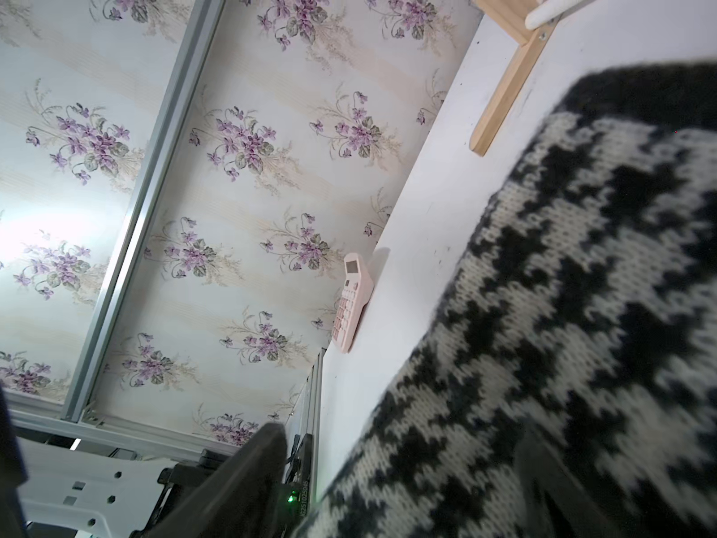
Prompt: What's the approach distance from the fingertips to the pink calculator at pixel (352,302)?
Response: ~32.4 cm

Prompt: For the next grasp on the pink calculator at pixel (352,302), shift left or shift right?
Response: left

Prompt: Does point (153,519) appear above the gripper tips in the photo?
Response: no

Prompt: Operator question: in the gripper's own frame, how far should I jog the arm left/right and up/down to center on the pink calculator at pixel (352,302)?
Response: left 6.8 cm; down 16.0 cm

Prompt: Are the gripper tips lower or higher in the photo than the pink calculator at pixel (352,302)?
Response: lower

